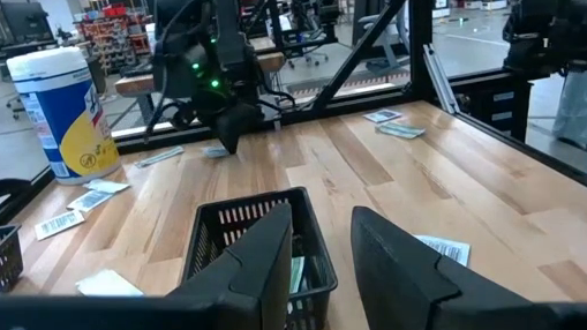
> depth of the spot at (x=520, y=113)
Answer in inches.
29.1 in
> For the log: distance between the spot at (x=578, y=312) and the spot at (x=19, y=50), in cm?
493.5 cm
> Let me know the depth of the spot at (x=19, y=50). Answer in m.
3.851 m
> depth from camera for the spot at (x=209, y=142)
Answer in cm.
72.9 cm
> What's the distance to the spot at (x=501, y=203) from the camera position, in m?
0.404 m
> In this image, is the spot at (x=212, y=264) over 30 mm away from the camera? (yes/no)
yes
